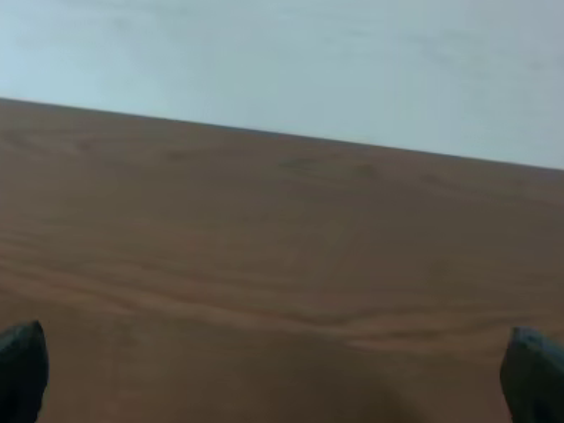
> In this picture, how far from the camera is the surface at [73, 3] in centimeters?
approximately 54.3 cm
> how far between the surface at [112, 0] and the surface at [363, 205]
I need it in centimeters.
approximately 38.1 cm
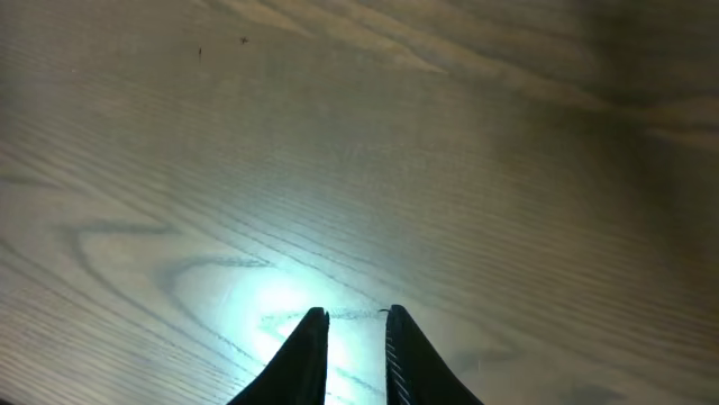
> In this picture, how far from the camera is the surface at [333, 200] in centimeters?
approximately 28.0 cm
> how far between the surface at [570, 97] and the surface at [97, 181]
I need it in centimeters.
approximately 38.0 cm
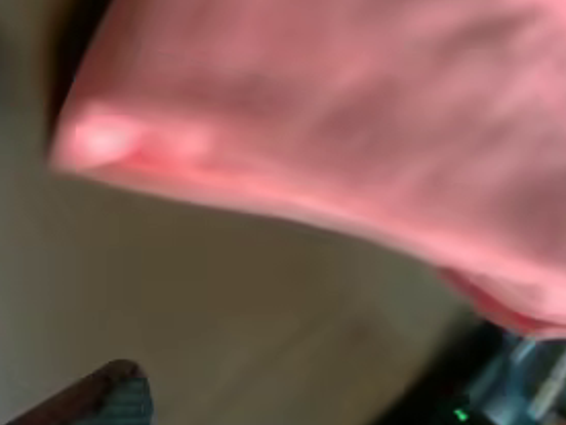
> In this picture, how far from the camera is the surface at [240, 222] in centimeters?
approximately 19.0 cm
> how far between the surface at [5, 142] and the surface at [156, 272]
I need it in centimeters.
approximately 6.3 cm
